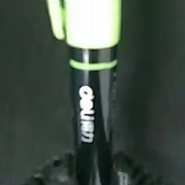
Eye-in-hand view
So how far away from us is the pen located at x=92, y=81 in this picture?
That's 10.5 cm.
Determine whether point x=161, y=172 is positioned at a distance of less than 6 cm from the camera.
No.
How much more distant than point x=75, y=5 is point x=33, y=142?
Approximately 5.0 cm.
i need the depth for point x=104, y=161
The camera is 11.8 cm from point x=104, y=161.
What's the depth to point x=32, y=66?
I'd estimate 13.7 cm.
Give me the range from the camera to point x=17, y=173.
It's about 15.5 cm away.
